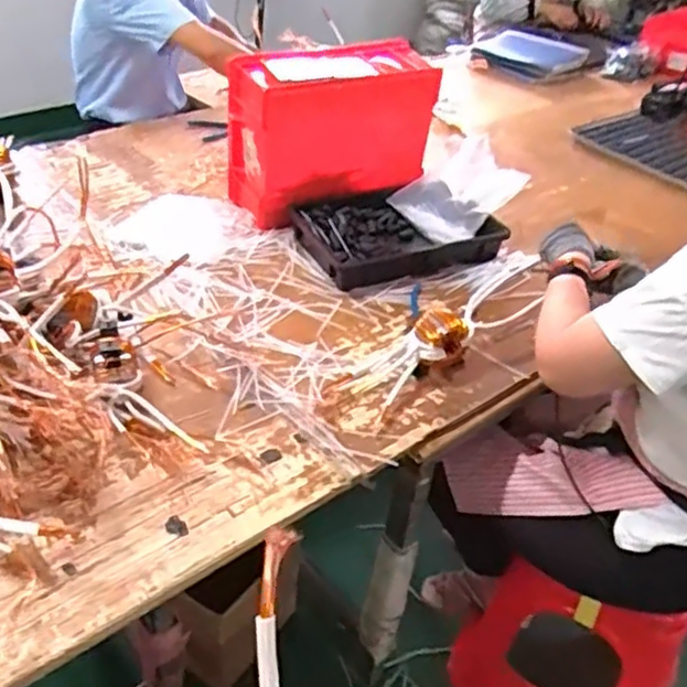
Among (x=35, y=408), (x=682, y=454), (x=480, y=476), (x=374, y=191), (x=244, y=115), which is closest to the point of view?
(x=35, y=408)

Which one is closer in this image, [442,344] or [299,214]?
[442,344]

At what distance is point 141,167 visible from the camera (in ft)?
5.197

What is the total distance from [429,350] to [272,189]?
0.498 meters

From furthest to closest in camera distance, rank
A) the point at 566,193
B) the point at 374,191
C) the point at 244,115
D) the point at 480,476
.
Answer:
1. the point at 566,193
2. the point at 374,191
3. the point at 244,115
4. the point at 480,476

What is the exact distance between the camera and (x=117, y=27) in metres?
1.695

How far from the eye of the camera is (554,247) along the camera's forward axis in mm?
1170

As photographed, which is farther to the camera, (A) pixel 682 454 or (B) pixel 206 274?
(B) pixel 206 274

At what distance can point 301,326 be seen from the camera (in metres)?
1.176

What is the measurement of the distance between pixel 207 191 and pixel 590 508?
101.0 centimetres

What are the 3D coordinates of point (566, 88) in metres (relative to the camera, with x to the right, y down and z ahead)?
(0.650, -0.745, 2.150)

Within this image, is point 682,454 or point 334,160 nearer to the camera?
point 682,454

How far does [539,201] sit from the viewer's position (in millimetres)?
1647

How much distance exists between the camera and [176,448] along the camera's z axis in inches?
36.21

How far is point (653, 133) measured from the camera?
180.5cm

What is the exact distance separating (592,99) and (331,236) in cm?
115.4

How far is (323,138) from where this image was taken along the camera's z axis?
134.9 centimetres

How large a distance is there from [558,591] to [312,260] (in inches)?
30.45

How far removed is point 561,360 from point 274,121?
2.149 ft

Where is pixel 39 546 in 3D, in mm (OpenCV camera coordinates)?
(-349, 233, 804)

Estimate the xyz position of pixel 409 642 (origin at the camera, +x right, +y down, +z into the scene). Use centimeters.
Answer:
(14.1, 63.8, 152.7)

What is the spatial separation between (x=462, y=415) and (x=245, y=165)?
647mm

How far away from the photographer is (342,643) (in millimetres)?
1545
